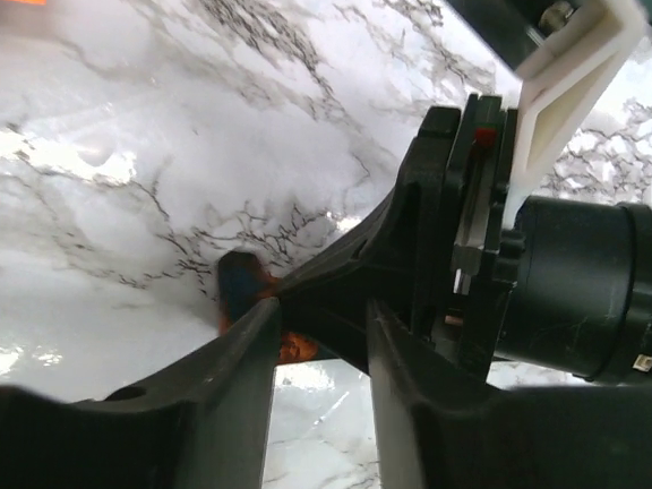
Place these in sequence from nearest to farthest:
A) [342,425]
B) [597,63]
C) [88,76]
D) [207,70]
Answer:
[597,63]
[88,76]
[207,70]
[342,425]

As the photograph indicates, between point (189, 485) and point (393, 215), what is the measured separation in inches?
3.39

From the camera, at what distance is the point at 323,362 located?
0.236 metres

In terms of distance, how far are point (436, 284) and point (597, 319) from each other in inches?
1.77

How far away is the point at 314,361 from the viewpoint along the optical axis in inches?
9.18

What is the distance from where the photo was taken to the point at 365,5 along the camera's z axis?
0.237 meters

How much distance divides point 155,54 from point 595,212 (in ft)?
0.591

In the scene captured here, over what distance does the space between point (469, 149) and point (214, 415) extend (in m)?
0.093

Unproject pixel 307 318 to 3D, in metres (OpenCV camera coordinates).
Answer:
(-0.008, 0.032, 0.192)

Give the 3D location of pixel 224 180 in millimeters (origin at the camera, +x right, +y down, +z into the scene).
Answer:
(-47, -30, 208)

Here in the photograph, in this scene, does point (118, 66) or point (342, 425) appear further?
point (342, 425)

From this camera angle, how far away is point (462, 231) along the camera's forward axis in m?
0.106

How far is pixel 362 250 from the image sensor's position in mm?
145

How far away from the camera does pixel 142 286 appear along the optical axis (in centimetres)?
19.3

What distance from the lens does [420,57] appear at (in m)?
0.255

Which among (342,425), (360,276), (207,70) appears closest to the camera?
(360,276)

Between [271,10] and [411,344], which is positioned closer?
[411,344]

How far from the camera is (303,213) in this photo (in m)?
0.227

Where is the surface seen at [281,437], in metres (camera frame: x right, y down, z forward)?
(-0.023, 0.100, 0.227)

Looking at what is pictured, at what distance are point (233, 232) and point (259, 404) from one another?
110mm

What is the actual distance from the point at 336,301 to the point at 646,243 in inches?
4.08

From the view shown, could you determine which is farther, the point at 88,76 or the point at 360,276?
the point at 88,76

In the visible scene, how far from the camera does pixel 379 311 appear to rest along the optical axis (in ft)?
0.424
